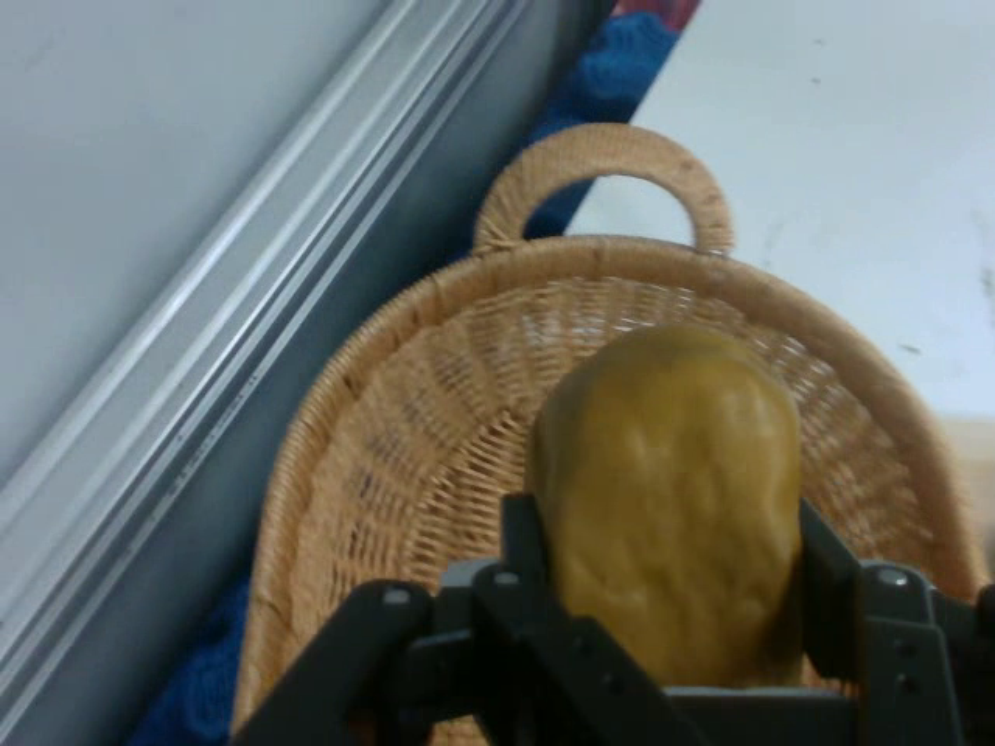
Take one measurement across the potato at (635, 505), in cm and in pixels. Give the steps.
True span ~ 4.3 cm
Edge pixels: (538, 505), (799, 505)
Apparent span = 799 - 538 = 261 px
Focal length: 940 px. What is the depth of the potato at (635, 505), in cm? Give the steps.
Depth = focal length * true span / apparent span = 940 * 4.3 / 261 = 15.5 cm
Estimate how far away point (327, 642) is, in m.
0.120
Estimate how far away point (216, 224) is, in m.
0.557
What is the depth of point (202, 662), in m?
0.605
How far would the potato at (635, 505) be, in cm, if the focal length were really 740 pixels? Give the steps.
Depth = focal length * true span / apparent span = 740 * 4.3 / 261 = 12.2 cm
